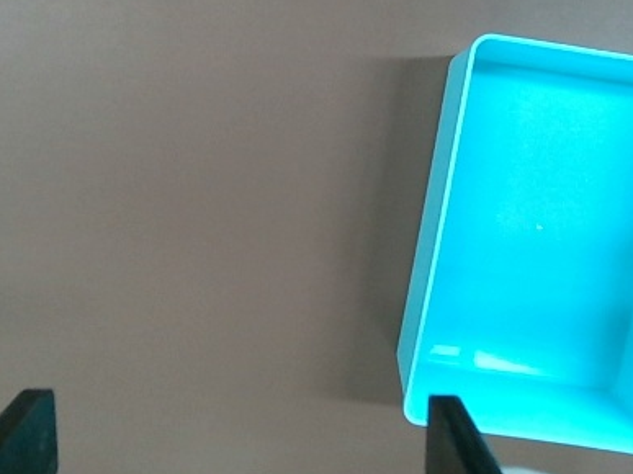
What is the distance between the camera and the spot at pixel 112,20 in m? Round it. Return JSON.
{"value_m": 0.55}
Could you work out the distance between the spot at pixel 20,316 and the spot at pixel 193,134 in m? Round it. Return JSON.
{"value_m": 0.25}
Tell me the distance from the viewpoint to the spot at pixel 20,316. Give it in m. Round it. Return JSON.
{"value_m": 0.61}
